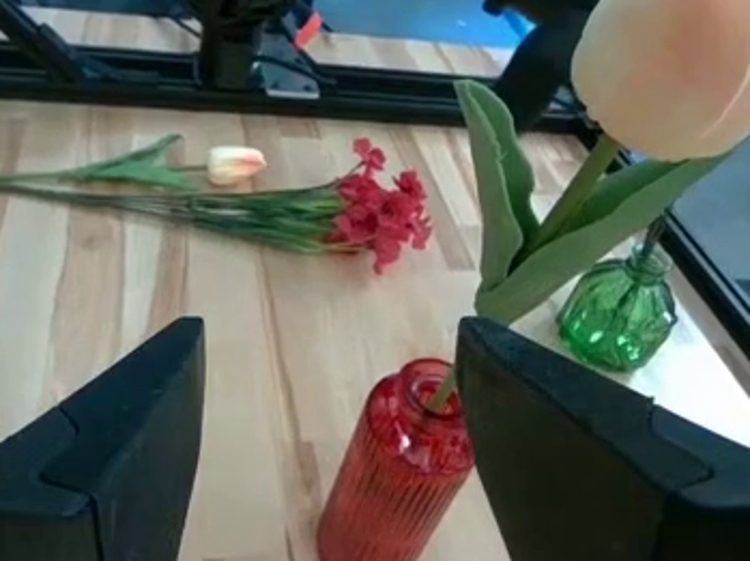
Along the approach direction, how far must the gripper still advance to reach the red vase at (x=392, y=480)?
Approx. 13.5 cm.

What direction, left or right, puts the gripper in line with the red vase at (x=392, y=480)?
I'd say right.

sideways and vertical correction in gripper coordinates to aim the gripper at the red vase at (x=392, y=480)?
Shift 3.4 cm right and 13.8 cm down.

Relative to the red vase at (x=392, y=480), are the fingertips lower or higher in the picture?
In the picture, the fingertips appear higher than the red vase at (x=392, y=480).

